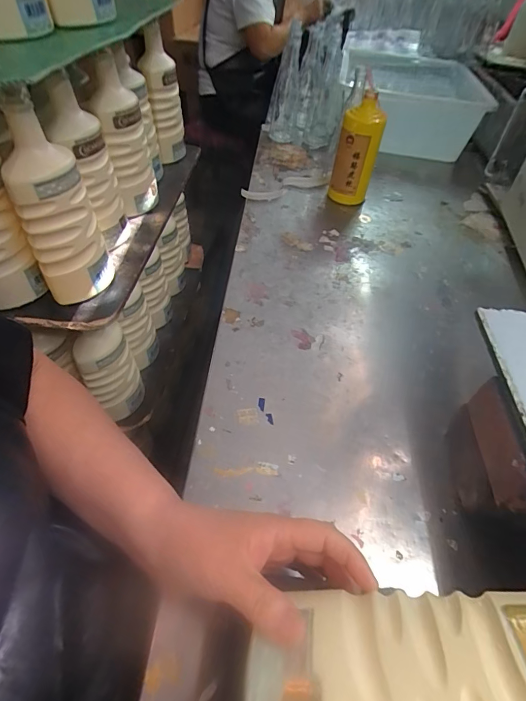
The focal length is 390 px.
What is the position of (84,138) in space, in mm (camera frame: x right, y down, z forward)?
(-222, -263, 482)

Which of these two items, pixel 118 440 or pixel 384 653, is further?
pixel 118 440

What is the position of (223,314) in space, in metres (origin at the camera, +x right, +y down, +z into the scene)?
(-0.057, -0.052, 0.558)

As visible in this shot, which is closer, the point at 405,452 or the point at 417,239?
the point at 405,452

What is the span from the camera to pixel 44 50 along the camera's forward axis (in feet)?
1.290

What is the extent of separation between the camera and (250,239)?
0.685 m

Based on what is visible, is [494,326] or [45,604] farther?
[494,326]

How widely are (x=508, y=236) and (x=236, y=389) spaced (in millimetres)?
667

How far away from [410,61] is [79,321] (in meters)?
0.916

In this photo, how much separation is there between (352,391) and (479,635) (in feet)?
1.003

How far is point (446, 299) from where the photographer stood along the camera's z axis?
0.640 metres

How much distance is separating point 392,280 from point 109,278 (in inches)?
17.89

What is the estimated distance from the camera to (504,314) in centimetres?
43.7

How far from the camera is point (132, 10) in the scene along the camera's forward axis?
0.493 metres

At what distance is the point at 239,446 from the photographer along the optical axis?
1.405 ft

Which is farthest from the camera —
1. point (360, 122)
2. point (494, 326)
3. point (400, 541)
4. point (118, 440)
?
point (360, 122)

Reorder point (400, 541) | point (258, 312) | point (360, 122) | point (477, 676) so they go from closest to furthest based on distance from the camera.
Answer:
1. point (477, 676)
2. point (400, 541)
3. point (258, 312)
4. point (360, 122)

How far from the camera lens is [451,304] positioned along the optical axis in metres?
0.631

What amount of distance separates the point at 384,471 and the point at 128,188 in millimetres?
560

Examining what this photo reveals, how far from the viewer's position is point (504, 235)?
0.783m

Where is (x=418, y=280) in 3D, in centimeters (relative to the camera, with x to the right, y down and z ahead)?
(27.0, -12.1, 67.3)

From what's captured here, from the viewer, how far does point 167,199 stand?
0.700 metres

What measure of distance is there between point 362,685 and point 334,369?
353 mm
